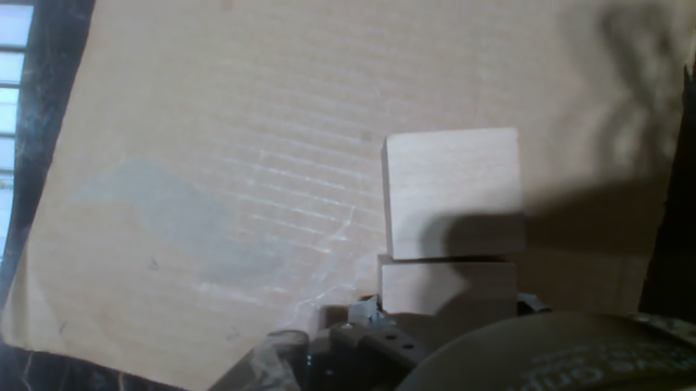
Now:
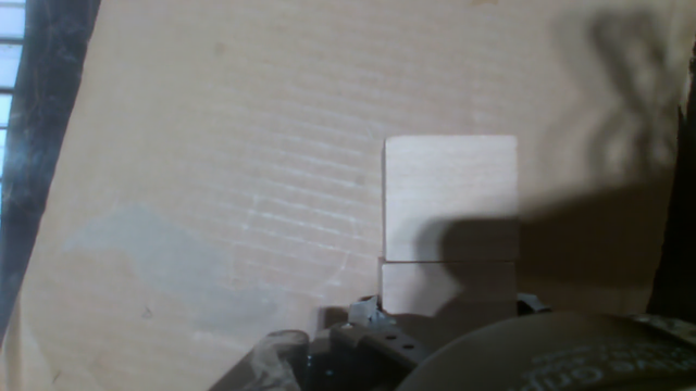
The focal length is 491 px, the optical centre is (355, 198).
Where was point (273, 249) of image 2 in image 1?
[279, 203]
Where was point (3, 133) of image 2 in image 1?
[16, 91]
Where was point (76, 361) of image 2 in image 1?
[83, 312]
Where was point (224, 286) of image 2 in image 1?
[230, 239]
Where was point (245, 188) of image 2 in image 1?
[251, 143]
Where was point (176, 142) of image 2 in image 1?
[184, 98]
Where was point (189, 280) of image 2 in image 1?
[196, 234]
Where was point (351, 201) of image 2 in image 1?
[357, 157]
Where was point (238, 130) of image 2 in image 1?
[246, 87]
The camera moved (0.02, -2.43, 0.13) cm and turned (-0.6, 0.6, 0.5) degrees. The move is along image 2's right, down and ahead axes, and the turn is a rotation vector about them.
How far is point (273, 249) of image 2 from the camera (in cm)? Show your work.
Same point in image 1: (279, 203)
Lens distortion: small
With the camera's turn undone = (279, 203) rotated by (0.6, -0.6, -0.5) degrees = (274, 199)
Shift in y = 199 - 249 = -50 px
Pixels from centre = 199 - 198 = 1 px
Depth = (focal length · move down - pixels from centre · move ahead) / shift = (491 · (-2.43) - 1 · 0.13) / (-50) = (-1193.13 - 0.13) / (-50) = -1193.26 / (-50) = 23.9 cm
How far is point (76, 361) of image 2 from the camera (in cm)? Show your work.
Same point in image 1: (83, 312)
Lens distortion: small
With the camera's turn undone = (83, 312) rotated by (0.6, -0.6, -0.5) degrees = (78, 310)
Shift in y = 310 - 361 = -51 px
Pixels from centre = 310 - 198 = 112 px
Depth = (focal length · move down - pixels from centre · move ahead) / shift = (491 · (-2.43) - 112 · 0.13) / (-51) = (-1193.13 - 14.56) / (-51) = -1207.69 / (-51) = 23.7 cm
